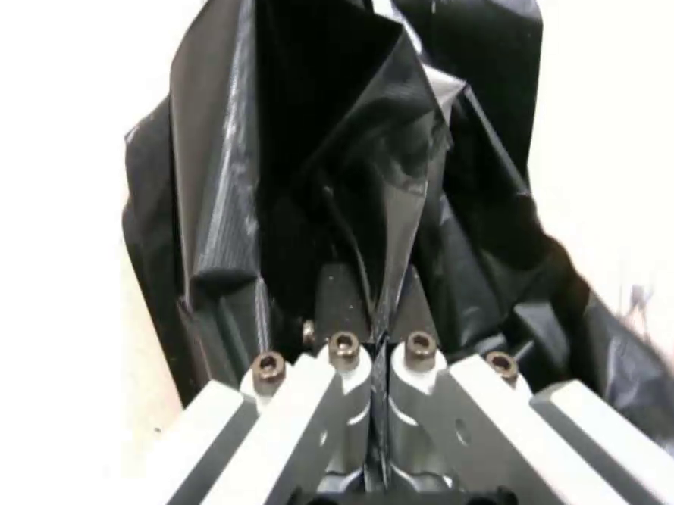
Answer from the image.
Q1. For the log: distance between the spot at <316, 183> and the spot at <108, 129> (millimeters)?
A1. 148 mm.

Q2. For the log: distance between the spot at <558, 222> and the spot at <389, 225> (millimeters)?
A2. 397 mm.

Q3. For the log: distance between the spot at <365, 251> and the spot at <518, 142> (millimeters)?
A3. 183 mm.

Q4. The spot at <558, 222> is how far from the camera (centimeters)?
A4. 44.4 cm.

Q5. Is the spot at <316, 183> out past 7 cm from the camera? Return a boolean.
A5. True

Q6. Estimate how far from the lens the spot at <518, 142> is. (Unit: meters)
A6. 0.261 m.

